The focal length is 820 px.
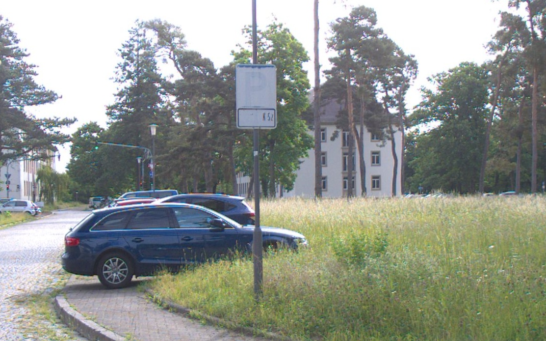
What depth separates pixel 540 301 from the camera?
727 centimetres

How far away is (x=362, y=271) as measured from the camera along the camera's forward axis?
30.1 ft

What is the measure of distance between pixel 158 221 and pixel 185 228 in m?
0.50

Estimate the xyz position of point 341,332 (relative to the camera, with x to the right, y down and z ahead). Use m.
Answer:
(0.67, 1.50, 7.95)

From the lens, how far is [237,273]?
38.2 feet

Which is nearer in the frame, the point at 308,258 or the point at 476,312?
the point at 476,312

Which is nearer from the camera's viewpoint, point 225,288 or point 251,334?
point 251,334

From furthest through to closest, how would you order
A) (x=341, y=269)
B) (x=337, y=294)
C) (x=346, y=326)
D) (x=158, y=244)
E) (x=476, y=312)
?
(x=158, y=244) → (x=341, y=269) → (x=337, y=294) → (x=346, y=326) → (x=476, y=312)

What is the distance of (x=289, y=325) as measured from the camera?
8586 millimetres

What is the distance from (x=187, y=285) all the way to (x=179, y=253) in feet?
9.25

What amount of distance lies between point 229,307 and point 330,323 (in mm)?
1853

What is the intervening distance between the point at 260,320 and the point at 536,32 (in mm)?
62460

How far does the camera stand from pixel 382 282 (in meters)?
8.63

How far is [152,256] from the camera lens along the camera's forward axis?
14601 millimetres

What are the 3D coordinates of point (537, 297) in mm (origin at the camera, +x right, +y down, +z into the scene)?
(2317, 1071, 7282)

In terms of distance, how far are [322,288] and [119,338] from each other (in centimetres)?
231

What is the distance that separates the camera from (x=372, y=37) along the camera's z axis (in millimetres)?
74883

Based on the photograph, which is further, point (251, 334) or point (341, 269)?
point (341, 269)

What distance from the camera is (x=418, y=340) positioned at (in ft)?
24.1

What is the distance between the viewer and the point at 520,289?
7834 mm

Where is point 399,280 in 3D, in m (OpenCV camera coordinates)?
(1.39, 1.16, 9.11)

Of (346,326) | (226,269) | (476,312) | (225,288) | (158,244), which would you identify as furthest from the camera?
(158,244)

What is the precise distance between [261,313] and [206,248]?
18.6ft
